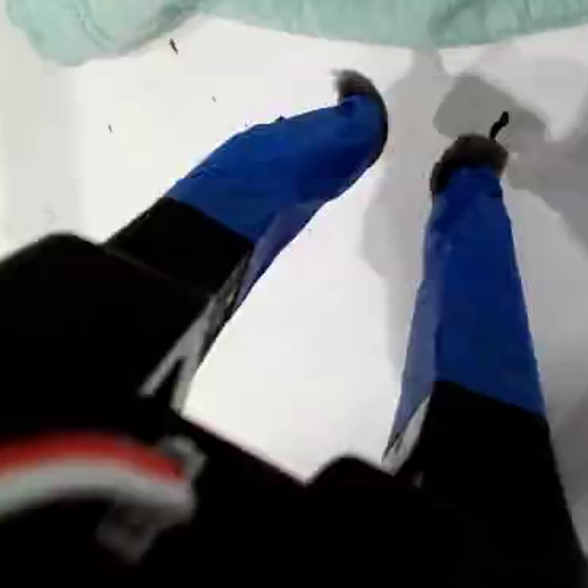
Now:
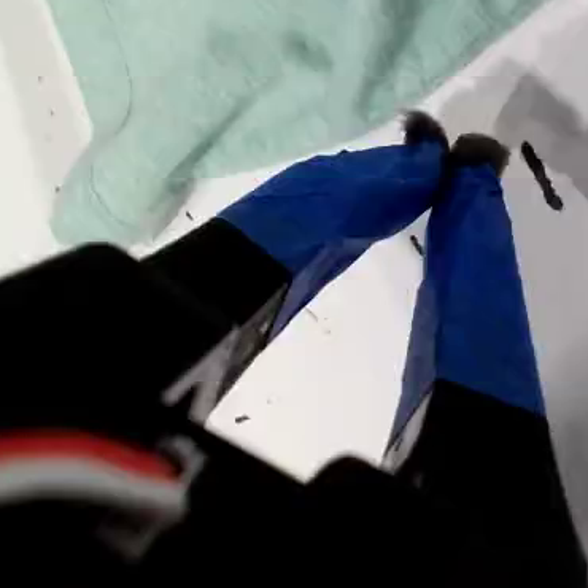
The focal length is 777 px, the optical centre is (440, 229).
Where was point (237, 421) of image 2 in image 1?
hidden
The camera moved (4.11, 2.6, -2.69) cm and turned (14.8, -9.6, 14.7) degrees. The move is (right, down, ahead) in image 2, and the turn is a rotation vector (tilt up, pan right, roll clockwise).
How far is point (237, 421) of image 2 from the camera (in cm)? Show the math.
Same point in image 1: hidden, so can't triangulate
Estimated depth ≈ 26.6 cm
